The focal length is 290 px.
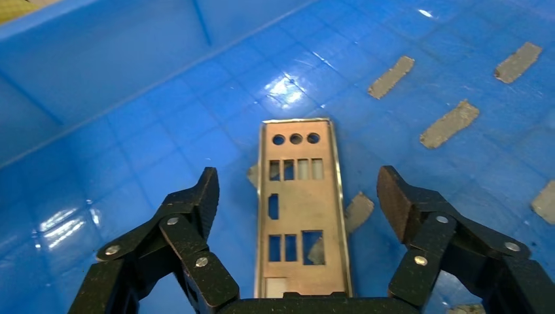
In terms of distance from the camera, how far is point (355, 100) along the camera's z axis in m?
0.262

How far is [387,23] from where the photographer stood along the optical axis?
12.22 inches

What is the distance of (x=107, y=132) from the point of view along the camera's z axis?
0.906ft

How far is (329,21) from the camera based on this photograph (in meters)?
0.321

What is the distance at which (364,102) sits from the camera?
26.0 centimetres

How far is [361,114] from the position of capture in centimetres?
25.3

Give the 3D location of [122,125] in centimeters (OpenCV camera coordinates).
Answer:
(-15.3, -3.4, 27.8)

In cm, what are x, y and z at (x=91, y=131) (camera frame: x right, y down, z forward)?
(-18.4, -2.9, 27.9)

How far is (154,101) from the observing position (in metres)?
0.290

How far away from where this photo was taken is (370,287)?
0.627 feet

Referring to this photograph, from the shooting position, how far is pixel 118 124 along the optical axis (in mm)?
280
